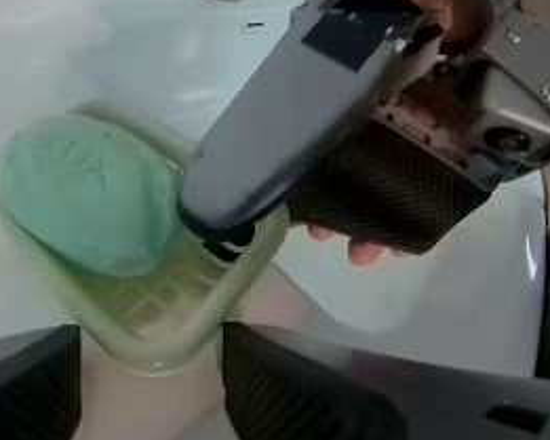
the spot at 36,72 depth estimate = 18.0 centimetres.
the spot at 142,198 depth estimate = 10.3 centimetres.
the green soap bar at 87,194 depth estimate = 9.8 centimetres.
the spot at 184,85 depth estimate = 36.9 centimetres.
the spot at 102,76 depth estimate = 26.9 centimetres.
